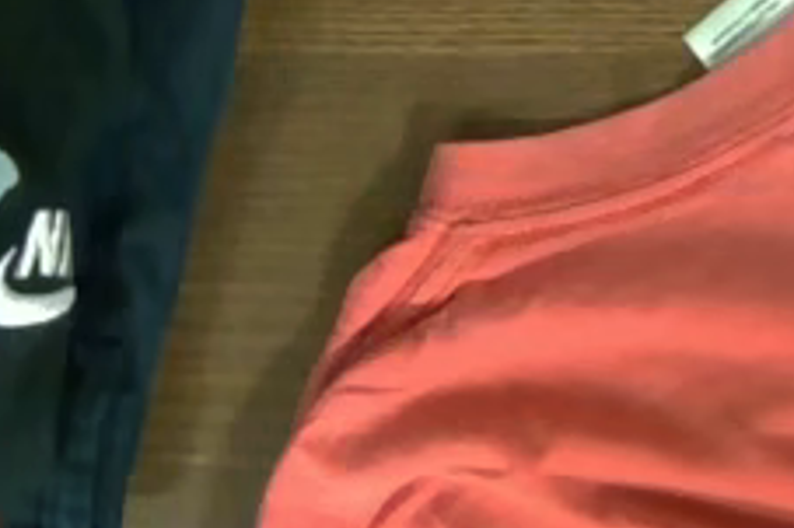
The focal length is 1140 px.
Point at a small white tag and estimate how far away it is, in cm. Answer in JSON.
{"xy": [736, 26], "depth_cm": 28.4}
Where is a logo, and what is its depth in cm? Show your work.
Location: (15, 309)
Endpoints: (26, 236), (26, 326)
Size in the image = 326 - 236 = 90 px
True size ≈ 1.9 cm
Distance from the camera = focal length × true size / size in the image = 1140 × 1.9 / 90 = 24.1 cm
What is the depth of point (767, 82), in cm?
28.3
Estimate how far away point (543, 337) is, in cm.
27.5
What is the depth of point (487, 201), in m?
0.28
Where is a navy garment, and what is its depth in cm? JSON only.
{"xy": [29, 435], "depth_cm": 24.1}
